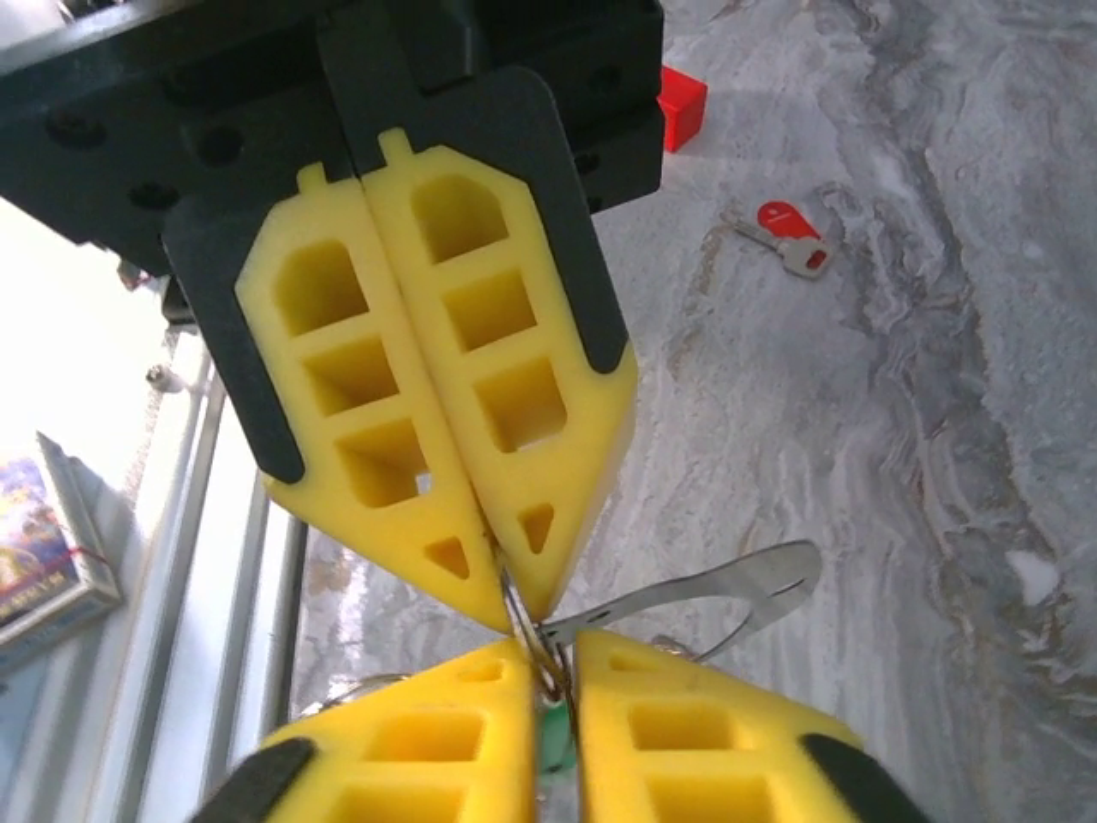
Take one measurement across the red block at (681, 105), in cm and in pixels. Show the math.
Physical span ≈ 4.0 cm
Opposite edges: (676, 149), (685, 74)
Apparent span = √((685 - 676)² + (149 - 74)²) = 76 px
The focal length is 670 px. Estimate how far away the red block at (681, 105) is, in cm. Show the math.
Depth = focal length × physical span / apparent span = 670 × 4.0 / 76 = 35.3 cm
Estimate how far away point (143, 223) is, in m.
0.105
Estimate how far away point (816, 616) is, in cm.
25.7
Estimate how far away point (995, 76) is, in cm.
41.4
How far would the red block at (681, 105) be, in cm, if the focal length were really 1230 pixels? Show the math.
Depth = focal length × physical span / apparent span = 1230 × 4.0 / 76 = 64.7 cm
